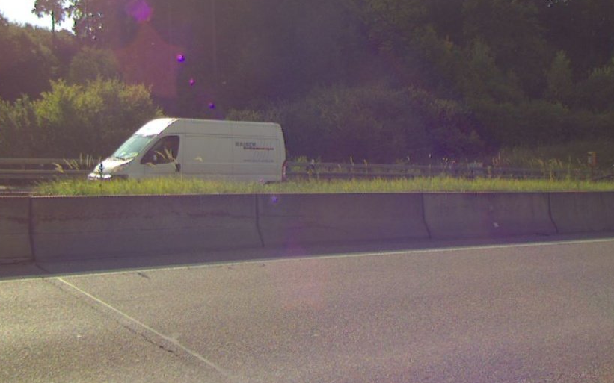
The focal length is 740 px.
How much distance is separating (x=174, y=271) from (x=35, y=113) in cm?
2483

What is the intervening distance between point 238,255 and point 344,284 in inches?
93.6

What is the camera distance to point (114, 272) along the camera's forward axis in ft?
29.0

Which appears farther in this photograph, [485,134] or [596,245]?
[485,134]

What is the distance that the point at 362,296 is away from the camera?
26.0ft

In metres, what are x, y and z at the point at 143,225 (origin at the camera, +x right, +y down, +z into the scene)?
(-2.35, 0.47, 10.44)

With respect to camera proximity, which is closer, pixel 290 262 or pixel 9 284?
pixel 9 284

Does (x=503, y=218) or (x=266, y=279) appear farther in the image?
(x=503, y=218)

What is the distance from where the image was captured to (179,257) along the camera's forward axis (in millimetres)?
9993

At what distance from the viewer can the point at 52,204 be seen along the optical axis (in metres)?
9.71

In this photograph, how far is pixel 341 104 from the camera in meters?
56.6

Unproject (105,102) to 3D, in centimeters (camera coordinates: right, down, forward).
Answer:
(-986, -416, 3516)

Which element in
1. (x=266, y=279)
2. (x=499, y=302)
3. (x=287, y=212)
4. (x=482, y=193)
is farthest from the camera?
(x=482, y=193)

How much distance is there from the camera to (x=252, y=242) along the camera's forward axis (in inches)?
445

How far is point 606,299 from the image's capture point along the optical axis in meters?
8.23

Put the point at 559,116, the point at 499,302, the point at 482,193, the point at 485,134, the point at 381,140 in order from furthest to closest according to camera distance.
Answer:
the point at 559,116 > the point at 485,134 > the point at 381,140 > the point at 482,193 > the point at 499,302

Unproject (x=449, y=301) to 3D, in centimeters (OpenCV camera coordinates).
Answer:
(144, 107, 774)

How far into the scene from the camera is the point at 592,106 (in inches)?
2927

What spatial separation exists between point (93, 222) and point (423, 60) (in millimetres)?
72231

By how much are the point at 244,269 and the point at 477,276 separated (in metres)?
2.87

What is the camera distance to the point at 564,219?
15.8 metres

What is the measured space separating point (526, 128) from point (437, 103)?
7.91 metres

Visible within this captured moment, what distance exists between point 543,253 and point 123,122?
2622 centimetres
